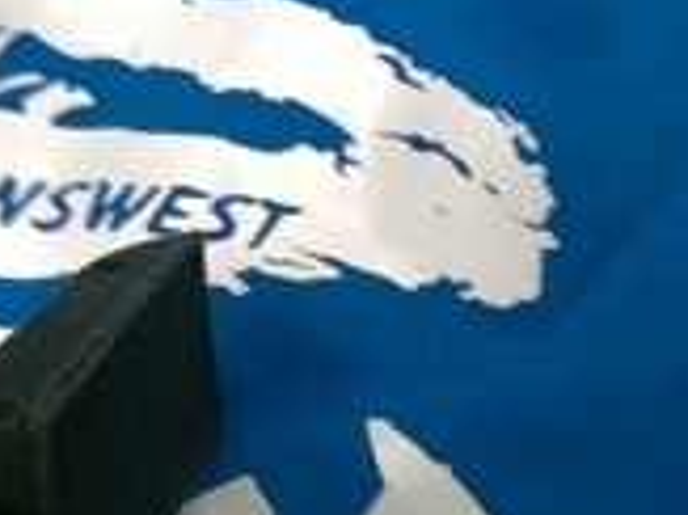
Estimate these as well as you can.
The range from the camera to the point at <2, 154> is 4.3 in.
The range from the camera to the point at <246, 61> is 4.6 in.
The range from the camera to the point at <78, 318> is 3.0 in.
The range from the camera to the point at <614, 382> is 3.4 in.
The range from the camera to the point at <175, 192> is 4.0 in.
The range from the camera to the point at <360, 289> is 3.7 in.
